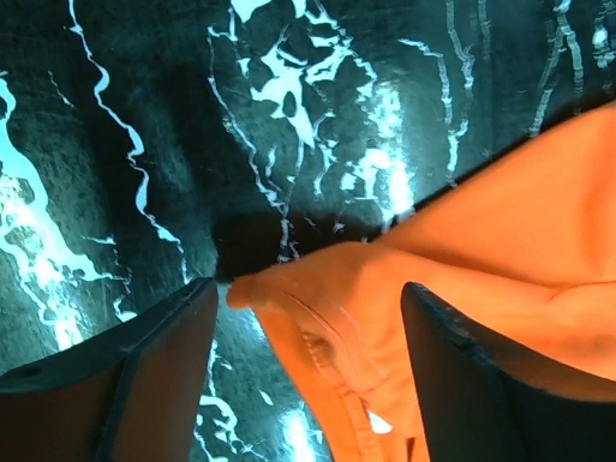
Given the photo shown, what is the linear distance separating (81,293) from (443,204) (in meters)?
0.16

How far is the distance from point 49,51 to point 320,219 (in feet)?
0.38

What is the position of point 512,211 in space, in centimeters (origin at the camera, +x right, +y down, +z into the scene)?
(10.1, -0.9, 23.0)

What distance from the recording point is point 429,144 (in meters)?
0.21

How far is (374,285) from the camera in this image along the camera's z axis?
0.17 m

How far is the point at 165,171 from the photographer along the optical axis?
173mm

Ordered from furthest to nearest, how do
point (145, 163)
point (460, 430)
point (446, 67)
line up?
1. point (446, 67)
2. point (145, 163)
3. point (460, 430)

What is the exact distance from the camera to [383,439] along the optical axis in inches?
9.59

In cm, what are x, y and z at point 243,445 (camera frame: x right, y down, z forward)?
(-3.1, 10.3, 22.4)

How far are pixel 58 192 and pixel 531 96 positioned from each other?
0.21 metres

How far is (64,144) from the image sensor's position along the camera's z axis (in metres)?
0.16

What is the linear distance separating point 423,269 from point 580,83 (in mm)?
133

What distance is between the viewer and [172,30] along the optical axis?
0.524 feet

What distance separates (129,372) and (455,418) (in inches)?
2.56

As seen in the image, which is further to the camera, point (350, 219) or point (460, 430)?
point (350, 219)

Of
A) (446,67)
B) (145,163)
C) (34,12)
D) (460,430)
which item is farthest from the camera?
(446,67)

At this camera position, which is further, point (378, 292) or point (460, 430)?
point (378, 292)

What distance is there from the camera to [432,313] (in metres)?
0.12

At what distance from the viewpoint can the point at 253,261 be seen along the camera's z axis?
0.20 m

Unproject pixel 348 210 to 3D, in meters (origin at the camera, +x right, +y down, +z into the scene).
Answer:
(0.018, -0.009, 0.205)

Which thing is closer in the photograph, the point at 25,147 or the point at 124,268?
the point at 25,147

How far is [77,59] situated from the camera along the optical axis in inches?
6.00

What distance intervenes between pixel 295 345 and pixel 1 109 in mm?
141
